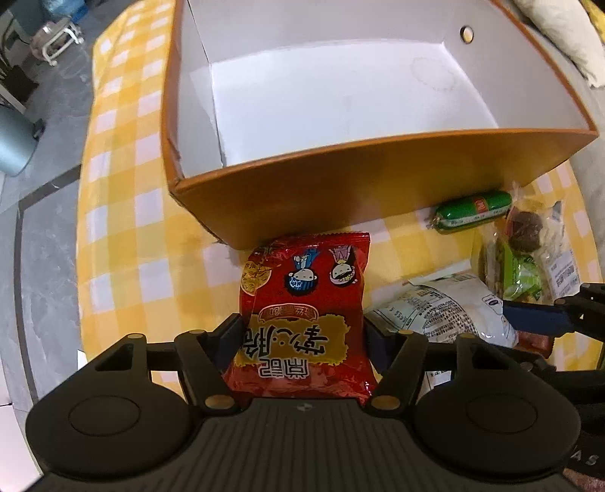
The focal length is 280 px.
> How far does the red snack bag @ (303,303) lie from the point of view of this shot? Answer unknown if you can't see it.
0.146 m
> How much distance lies between point (189,53) and the orange box @ (371,178), point to point? Answer unknown if you can't see it.
0.157 m
> Looking at this photo, what's the depth of the yellow checked tablecloth @ (125,227)? Answer unknown if you can't see it.
0.205 m
> What's the range from the camera to point (535,149)?
0.124 m
> If you measured from the camera, how much farther would point (247,251) be than point (356,206)?
0.041 m
